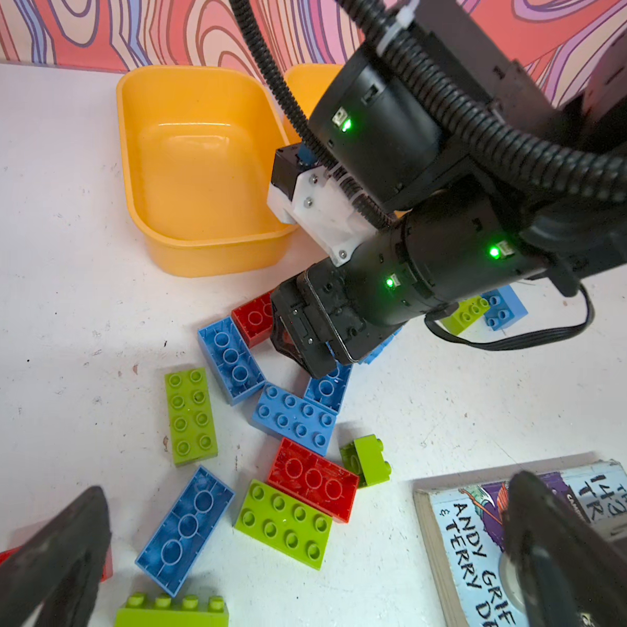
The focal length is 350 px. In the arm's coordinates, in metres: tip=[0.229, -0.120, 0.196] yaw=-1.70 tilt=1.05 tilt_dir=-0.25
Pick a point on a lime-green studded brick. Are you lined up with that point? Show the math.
Lime-green studded brick: at (284, 524)
Where the gripper would land if lowered vertically: (224, 535)
Offset right in the picture ~ 0.039 m
Offset up in the picture ~ 0.005 m
Picture right, in the arm's axes = (cos(yaw), sin(yaw)) = (cos(-1.70), sin(-1.70)) = (-0.129, -0.992)
Picture up, in the arm's axes = (-sin(yaw), cos(yaw)) = (0.992, -0.129)
Move = offset right * picture right + offset up * picture up = 0.039 * (-0.129, -0.992) + 0.005 * (0.992, -0.129) = (0.000, -0.039) m
Goal = tip + move = (0.229, -0.120) + (0.000, -0.039) = (0.229, -0.159) m
Length of the move = sqrt(0.000**2 + (-0.039)**2) = 0.039 m
Lined up (within 0.02 m)? 0.039 >= 0.02, so no
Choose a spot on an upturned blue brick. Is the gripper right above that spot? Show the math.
Upturned blue brick: at (185, 524)
Where the gripper would land if lowered vertically: (224, 535)
Offset right in the picture ~ -0.028 m
Offset up in the picture ~ 0.005 m
Picture right, in the arm's axes = (cos(yaw), sin(yaw)) = (cos(-1.70), sin(-1.70)) = (-0.129, -0.992)
Picture up, in the arm's axes = (-sin(yaw), cos(yaw)) = (0.992, -0.129)
Move = offset right * picture right + offset up * picture up = -0.028 * (-0.129, -0.992) + 0.005 * (0.992, -0.129) = (0.009, 0.027) m
Goal = tip + move = (0.229, -0.120) + (0.009, 0.027) = (0.238, -0.093) m
Length of the move = sqrt(0.009**2 + 0.027**2) = 0.028 m
Lined up (within 0.02 m)? 0.028 >= 0.02, so no
